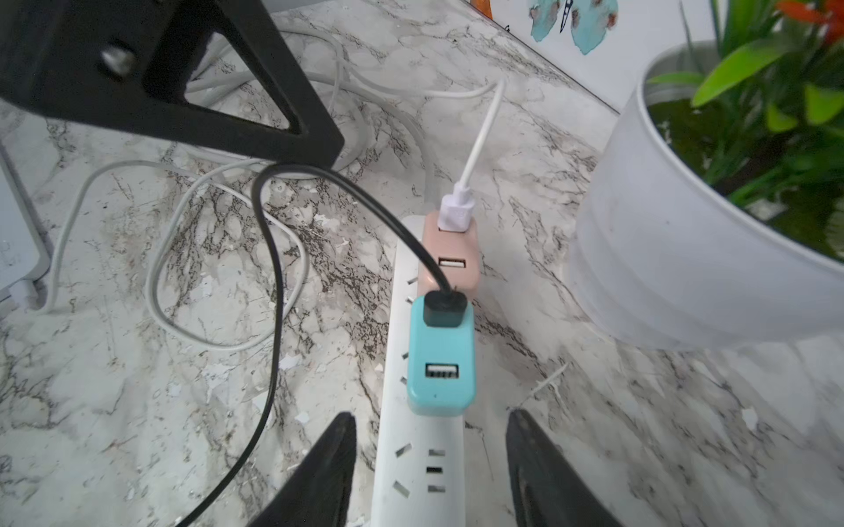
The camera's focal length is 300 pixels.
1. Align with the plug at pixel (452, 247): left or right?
Right
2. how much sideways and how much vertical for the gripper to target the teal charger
5 mm right; 9 mm up
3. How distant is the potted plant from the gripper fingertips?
Roughly 112 mm
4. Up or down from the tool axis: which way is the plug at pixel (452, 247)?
Up
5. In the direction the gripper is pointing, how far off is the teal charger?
Roughly 20 mm
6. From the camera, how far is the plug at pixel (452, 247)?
Roughly 132 mm
